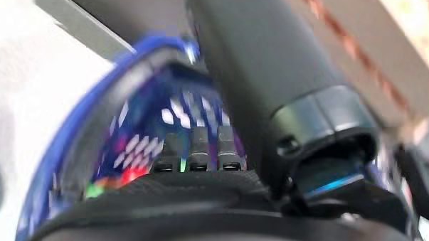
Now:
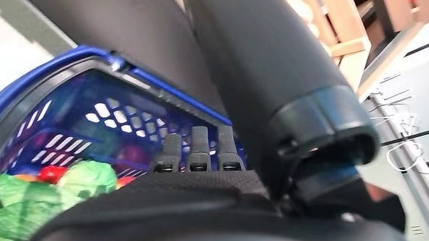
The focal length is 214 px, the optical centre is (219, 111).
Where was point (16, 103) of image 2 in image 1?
[101, 110]
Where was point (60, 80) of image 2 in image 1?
[139, 78]
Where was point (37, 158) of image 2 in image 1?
[118, 163]
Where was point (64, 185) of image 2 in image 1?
hidden
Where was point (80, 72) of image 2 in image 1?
[157, 66]
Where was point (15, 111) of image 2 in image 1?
[102, 120]
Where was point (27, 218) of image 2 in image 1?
hidden
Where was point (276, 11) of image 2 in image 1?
on the gripper
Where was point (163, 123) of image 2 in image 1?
hidden
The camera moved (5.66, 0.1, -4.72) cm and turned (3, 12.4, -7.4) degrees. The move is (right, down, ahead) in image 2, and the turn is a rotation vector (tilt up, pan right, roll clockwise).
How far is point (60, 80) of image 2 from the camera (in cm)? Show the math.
Same point in image 1: (139, 78)
Lens distortion: small
With the camera's turn undone = (139, 78) rotated by (-3, -12.4, 7.4) degrees = (87, 72)
Parallax in x = 87 - 60 = 27 px
Pixels from centre = 87 - 219 = -132 px
Depth = (focal length × move right - pixels from centre × move ahead) / parallax = (214 × 5.66 - (-132) × (-4.72)) / 27 = (1211.24 - 623.04) / 27 = 588.2 / 27 = 21.8 cm
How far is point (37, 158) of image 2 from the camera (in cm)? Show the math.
Same point in image 1: (118, 163)
Lens distortion: small
With the camera's turn undone = (118, 163) rotated by (-3, -12.4, 7.4) degrees = (44, 165)
Parallax in x = 44 - 37 = 7 px, too small to triangulate
Estimated depth ≈ 34.3 cm
